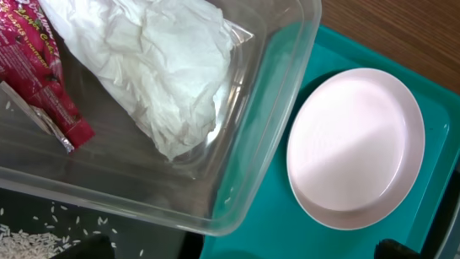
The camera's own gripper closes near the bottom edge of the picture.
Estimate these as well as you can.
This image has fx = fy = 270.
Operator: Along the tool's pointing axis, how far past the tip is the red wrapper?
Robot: 0.134 m
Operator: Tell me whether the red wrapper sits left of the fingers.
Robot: yes
